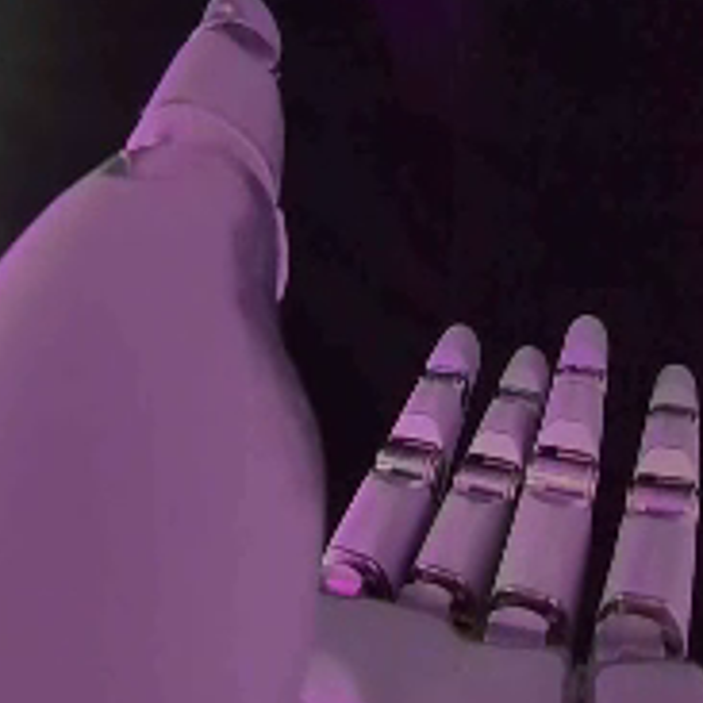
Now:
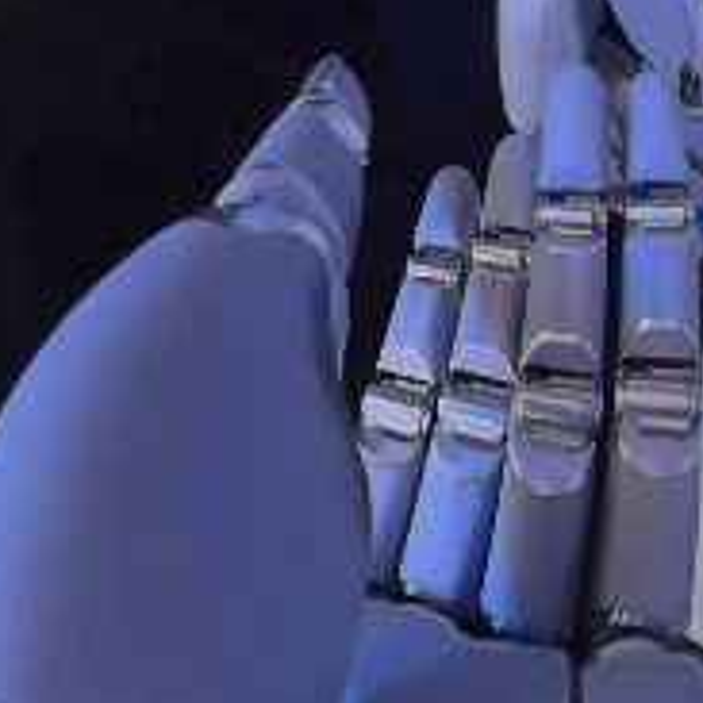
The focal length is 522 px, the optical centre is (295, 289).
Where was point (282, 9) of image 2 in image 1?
[352, 30]
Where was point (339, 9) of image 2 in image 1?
[412, 8]
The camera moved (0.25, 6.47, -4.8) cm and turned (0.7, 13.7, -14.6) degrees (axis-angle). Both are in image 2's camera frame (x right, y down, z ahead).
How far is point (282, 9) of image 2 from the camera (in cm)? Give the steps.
In image 1: (352, 30)
Lens distortion: too large to triangulate
Depth by eye ≈ 70.7 cm
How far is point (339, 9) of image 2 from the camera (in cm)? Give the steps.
In image 1: (412, 8)
Lens distortion: too large to triangulate
Depth by eye ≈ 68.5 cm
